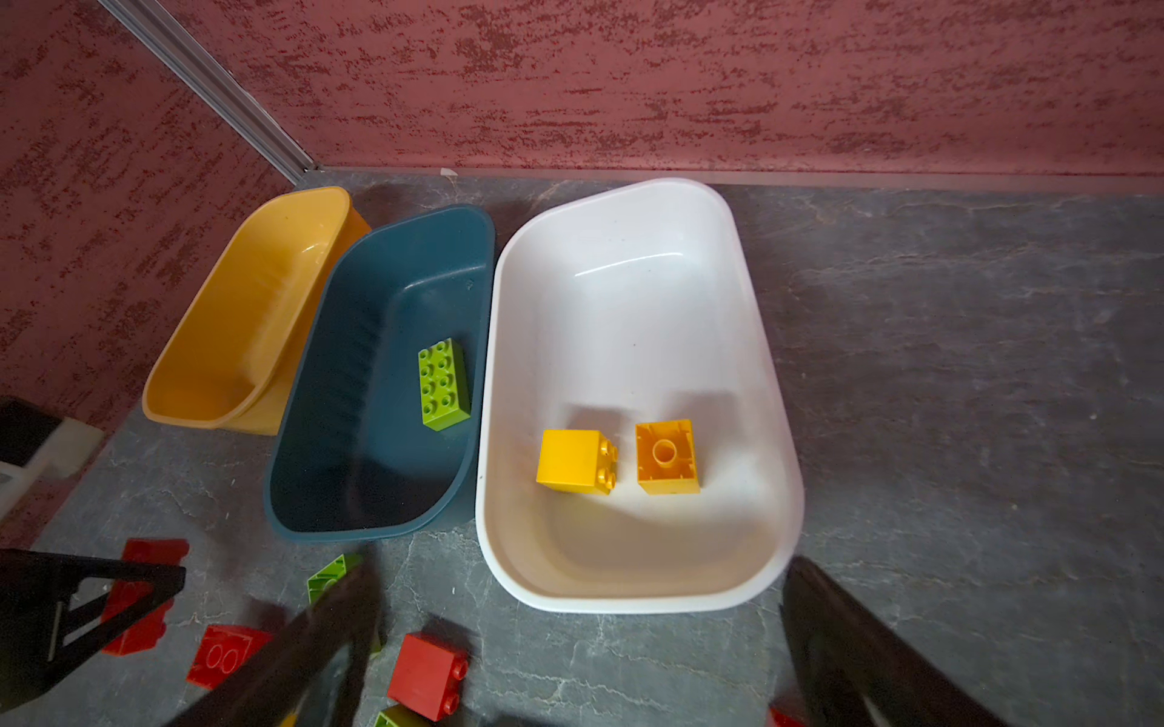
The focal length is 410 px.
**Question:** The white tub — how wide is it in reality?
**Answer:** 0.163 m

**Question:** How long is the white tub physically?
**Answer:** 0.247 m

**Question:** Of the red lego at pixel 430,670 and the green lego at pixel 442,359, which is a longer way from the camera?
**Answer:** The green lego

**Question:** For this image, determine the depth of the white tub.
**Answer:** 0.311 m

